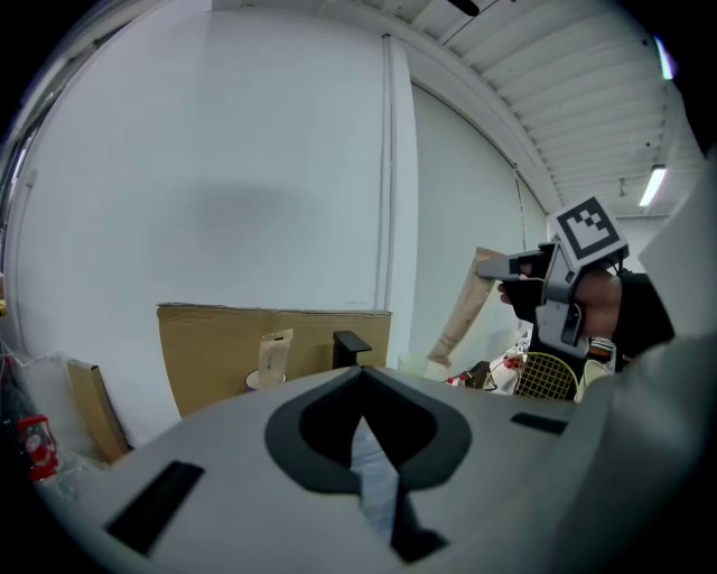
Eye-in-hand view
please estimate depth for the point at (485, 320)
Use a full sentence. Relative to the camera, the point at (485, 320) sits at a depth of 102.9 centimeters.
At what distance from the camera does the point at (336, 326) appear? Use a full sentence. Along the camera's viewing axis, the point at (336, 326) is 41.1 centimeters out.
At what distance from the camera does the point at (303, 224) appear? Use a full sentence. The range from the camera to the point at (303, 224) is 40.2 centimeters.
